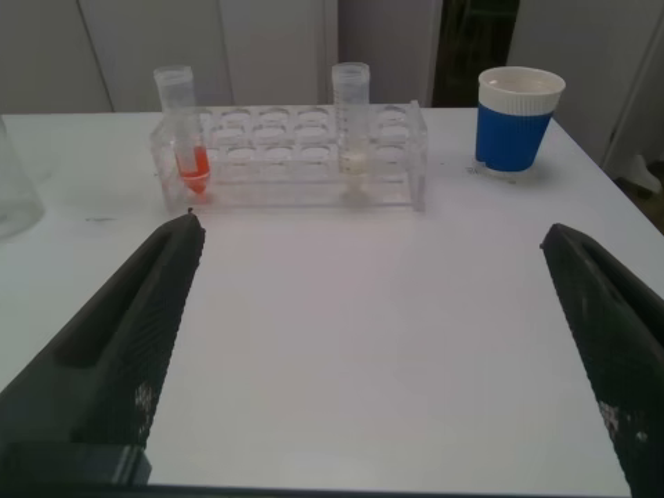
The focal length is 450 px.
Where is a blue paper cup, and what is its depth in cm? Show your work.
Pixel: (512, 151)
Endpoints: (518, 172), (522, 66)
Size in pixels = sqrt((522 - 518)^2 + (172 - 66)^2) = 106 px
Real size ≈ 10.6 cm
Distance = focal length * real size / size in pixels = 450 * 10.6 / 106 = 45.0 cm
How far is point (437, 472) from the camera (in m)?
0.228
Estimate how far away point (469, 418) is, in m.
0.251
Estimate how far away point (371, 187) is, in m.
0.413
